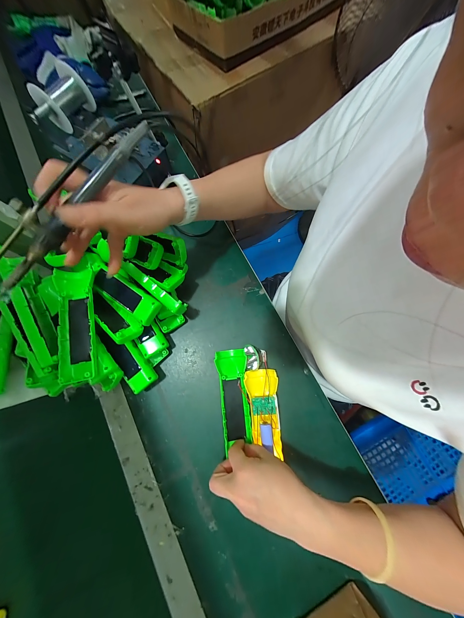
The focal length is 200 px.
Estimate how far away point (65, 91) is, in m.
0.32
